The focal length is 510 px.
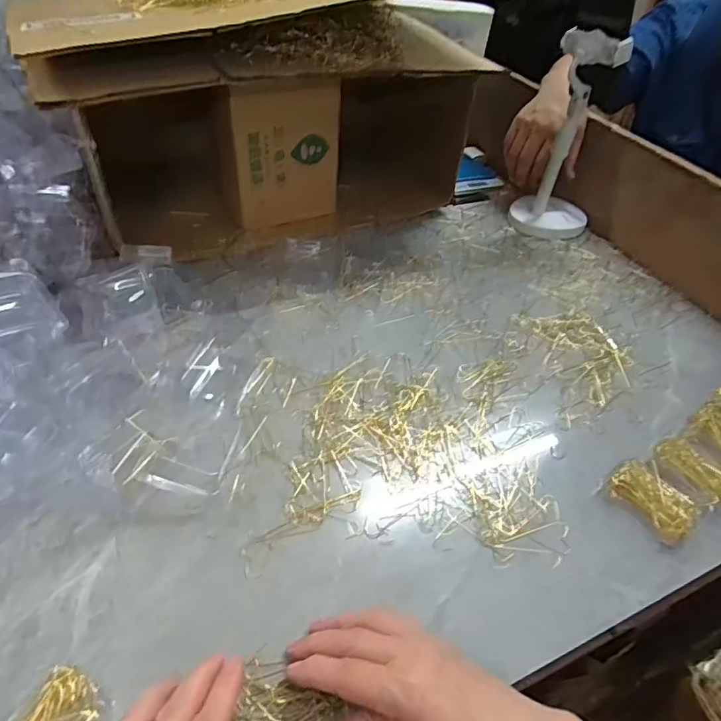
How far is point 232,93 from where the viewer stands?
0.613 m

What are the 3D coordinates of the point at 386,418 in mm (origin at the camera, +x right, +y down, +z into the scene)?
(26, 57, 502)

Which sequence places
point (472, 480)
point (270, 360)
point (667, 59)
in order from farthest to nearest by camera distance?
point (667, 59) → point (270, 360) → point (472, 480)

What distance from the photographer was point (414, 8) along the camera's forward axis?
907mm

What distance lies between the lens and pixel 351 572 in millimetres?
387

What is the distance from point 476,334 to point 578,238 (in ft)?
1.167

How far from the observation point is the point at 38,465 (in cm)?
42.6

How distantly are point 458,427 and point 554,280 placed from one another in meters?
0.339

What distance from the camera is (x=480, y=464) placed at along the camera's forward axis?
47.2cm

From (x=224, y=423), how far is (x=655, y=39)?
1134 millimetres

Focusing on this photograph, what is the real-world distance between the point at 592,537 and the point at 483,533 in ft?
0.306

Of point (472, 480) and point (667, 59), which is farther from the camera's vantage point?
point (667, 59)

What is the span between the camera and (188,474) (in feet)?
1.417

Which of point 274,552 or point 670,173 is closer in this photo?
point 274,552

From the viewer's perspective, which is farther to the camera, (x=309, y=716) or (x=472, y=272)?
(x=472, y=272)

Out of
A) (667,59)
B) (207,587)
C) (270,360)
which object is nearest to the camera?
(207,587)

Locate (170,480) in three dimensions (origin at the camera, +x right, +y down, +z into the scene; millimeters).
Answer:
(-158, 100, 426)

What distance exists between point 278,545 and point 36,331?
0.296m

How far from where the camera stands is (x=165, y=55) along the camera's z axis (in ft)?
1.757

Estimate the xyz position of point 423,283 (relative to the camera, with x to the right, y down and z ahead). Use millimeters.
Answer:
(85, -103, 686)

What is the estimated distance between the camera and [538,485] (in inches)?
18.34

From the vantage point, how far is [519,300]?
679 mm

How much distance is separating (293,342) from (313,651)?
12.72 inches
